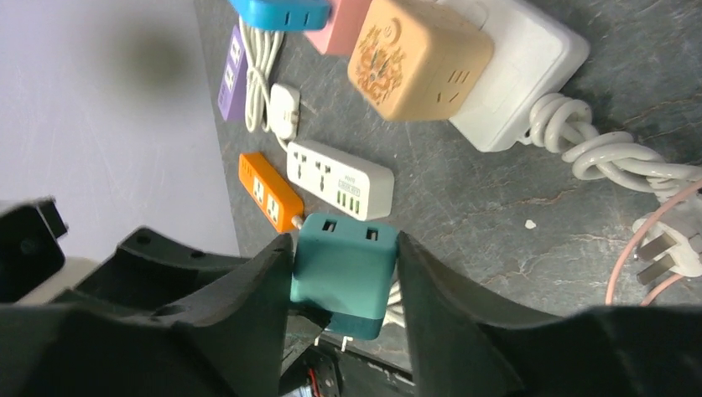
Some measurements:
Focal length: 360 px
the surface at (x=444, y=375) z-depth	74mm
Euclidean the surface at (x=429, y=268)–the surface at (x=444, y=375)	34mm
depth reading for the surface at (x=462, y=240)	292mm
camera range to the surface at (x=385, y=88)	208mm
farther item, the surface at (x=234, y=56) vs the surface at (x=622, y=51)	the surface at (x=234, y=56)
